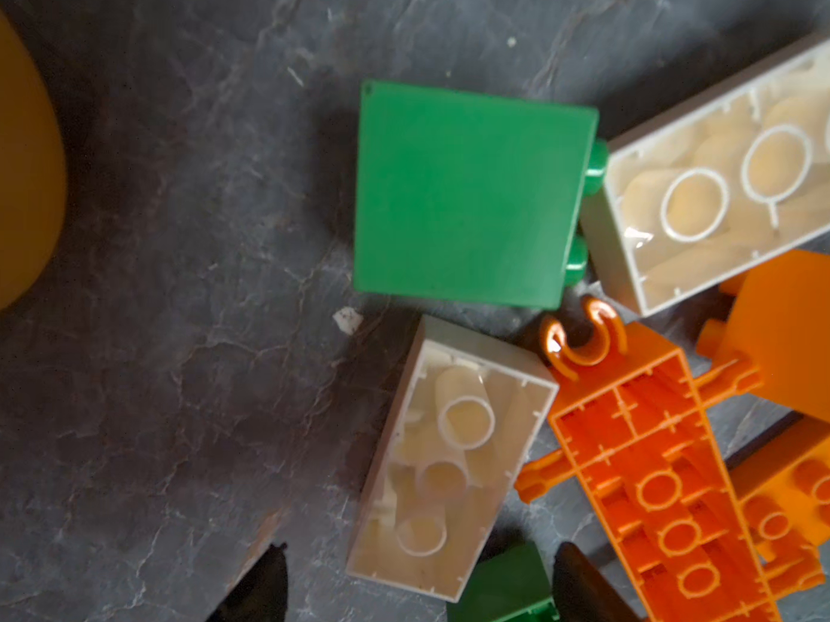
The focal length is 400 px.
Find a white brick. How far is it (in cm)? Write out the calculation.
Location: (451, 453)
Edges: (380, 442), (510, 487)
Span in the image = √((510 - 380)² + (487 - 442)²) = 138 px
True span ≈ 3.3 cm
Depth = focal length · true span / span in the image = 400 · 3.3 / 138 = 9.6 cm
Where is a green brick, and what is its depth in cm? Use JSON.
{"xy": [510, 609], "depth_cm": 11.2}
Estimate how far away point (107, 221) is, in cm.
9.8
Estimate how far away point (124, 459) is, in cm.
11.9
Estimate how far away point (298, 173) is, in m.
0.10
